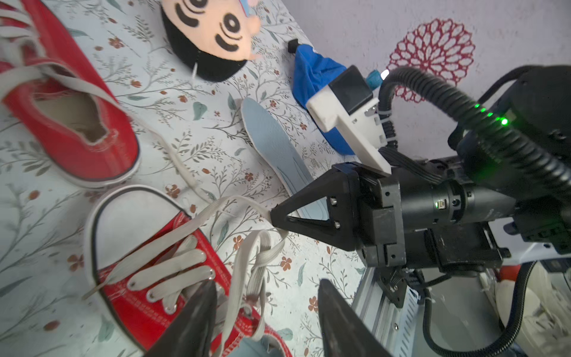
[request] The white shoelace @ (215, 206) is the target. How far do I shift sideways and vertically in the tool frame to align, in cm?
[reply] To center the white shoelace @ (215, 206) on the tool axis, the gripper moves 6.0cm left and 3.6cm down.
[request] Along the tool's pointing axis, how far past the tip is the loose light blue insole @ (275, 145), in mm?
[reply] For the fingertips to be even with the loose light blue insole @ (275, 145), the arm must advance 250mm.
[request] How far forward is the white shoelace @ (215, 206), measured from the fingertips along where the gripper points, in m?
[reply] The gripper's remaining advance to be level with the white shoelace @ (215, 206) is 0.116m.
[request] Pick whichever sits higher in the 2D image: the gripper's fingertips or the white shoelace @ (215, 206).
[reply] The white shoelace @ (215, 206) is higher in the 2D image.
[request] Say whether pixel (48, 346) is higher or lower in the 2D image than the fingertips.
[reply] Pixel (48, 346) is lower in the 2D image.
